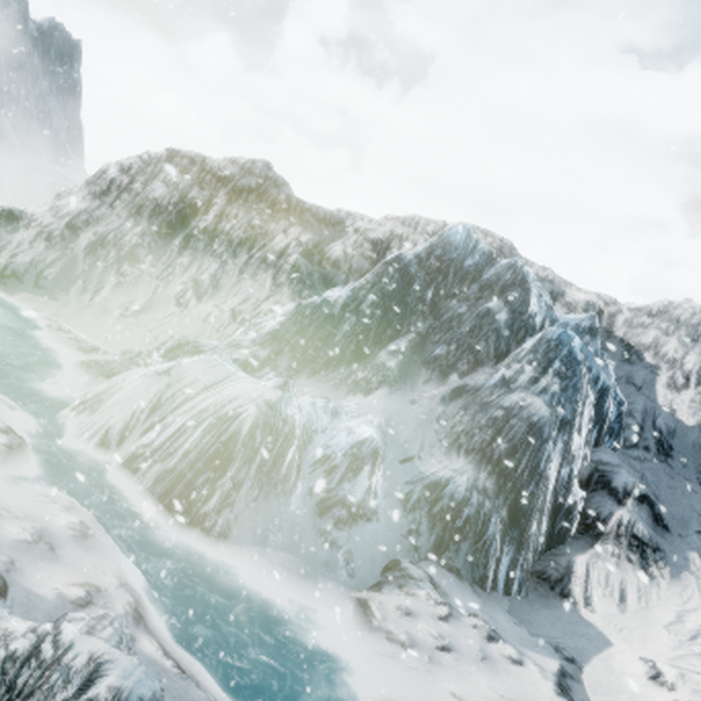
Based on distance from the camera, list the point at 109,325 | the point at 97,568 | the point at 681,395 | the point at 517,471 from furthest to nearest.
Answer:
the point at 681,395, the point at 109,325, the point at 517,471, the point at 97,568

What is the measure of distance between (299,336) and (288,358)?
525 millimetres

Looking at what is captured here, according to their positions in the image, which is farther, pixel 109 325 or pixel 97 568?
pixel 109 325

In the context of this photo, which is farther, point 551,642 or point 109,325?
point 109,325

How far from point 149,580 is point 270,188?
41.2 feet

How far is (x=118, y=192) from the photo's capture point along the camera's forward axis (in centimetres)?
1555

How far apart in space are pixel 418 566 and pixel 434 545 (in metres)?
0.79

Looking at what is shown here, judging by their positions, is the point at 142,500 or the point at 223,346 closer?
the point at 142,500

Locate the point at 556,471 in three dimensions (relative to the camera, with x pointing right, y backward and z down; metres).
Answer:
(2.97, -11.06, 1.72)

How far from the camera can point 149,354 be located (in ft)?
36.5

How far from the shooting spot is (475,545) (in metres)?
9.51

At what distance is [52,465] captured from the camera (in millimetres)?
7031

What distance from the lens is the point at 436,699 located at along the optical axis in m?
6.24

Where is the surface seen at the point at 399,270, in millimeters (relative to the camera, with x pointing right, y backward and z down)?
(902, -13440, -1666)

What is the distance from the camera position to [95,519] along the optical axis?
6022 millimetres

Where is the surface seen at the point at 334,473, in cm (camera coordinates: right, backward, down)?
(-28, -860, 148)

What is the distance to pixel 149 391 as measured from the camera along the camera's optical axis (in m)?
8.13

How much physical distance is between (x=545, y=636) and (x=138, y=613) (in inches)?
215

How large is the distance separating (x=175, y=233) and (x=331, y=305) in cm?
528

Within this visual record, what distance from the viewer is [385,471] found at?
957 centimetres

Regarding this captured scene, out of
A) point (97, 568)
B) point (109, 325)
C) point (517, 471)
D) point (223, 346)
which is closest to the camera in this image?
point (97, 568)

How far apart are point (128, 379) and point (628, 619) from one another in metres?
6.99

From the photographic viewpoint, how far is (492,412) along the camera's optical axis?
11.3 meters
